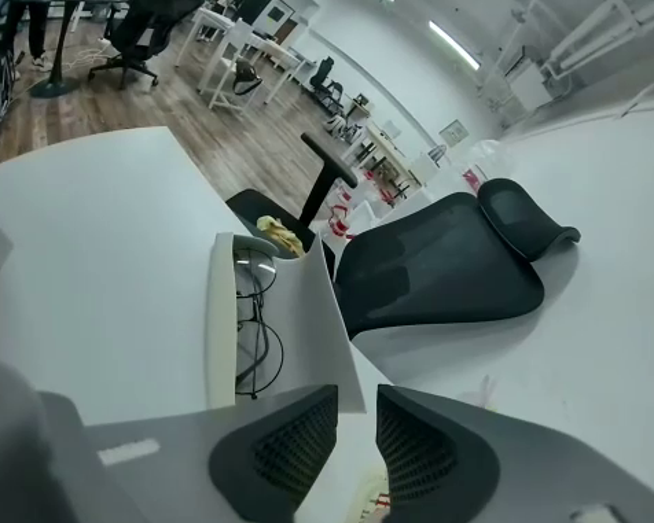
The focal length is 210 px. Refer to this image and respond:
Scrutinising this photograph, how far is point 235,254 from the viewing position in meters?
0.18

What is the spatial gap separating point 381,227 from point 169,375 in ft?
2.48

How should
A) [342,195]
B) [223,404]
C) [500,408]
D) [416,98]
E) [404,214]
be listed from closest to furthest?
[223,404] < [500,408] < [404,214] < [342,195] < [416,98]

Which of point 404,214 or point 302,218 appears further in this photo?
point 404,214

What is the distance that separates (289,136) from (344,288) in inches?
93.44

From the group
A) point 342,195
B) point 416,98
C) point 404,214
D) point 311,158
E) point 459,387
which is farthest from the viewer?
point 416,98

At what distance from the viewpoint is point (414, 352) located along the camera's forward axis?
1.434 feet

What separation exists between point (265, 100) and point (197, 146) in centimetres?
187.7

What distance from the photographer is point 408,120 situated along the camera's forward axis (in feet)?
12.94

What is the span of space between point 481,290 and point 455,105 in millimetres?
5141

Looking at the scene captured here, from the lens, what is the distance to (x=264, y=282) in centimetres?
17.7

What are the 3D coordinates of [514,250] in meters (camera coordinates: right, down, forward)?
(0.424, -0.037, 0.365)

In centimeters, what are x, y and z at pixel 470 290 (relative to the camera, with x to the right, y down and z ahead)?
(30.9, 5.7, 38.1)

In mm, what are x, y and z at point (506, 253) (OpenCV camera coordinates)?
(414, -30, 381)

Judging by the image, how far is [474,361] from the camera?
0.31 meters

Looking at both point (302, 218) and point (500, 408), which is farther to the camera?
point (302, 218)

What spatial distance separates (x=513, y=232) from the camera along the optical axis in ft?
1.32

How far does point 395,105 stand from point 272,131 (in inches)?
132.41

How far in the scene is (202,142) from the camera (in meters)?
1.35

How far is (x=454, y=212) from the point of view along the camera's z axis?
0.62 m

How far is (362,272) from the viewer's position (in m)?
0.66

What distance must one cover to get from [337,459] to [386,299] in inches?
16.05

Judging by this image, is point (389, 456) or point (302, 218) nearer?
point (389, 456)
